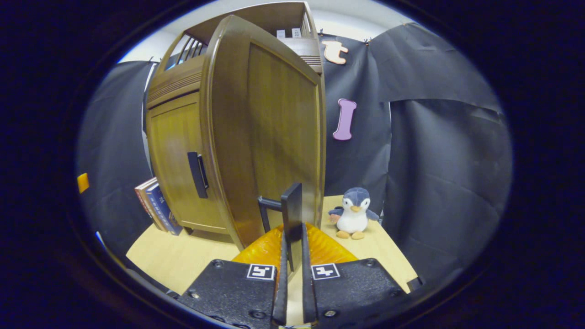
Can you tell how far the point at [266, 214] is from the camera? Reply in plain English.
14.9cm from the camera.

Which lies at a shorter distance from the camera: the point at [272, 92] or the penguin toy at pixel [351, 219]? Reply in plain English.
The point at [272, 92] is closest.

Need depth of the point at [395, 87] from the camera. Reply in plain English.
About 59.4cm from the camera.

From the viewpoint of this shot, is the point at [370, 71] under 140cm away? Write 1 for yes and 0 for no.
1

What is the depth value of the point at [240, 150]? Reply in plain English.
12.3cm, roughly.

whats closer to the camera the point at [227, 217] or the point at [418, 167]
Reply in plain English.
Looks like the point at [227, 217].

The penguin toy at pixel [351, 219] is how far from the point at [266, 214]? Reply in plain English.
44.3cm or so.

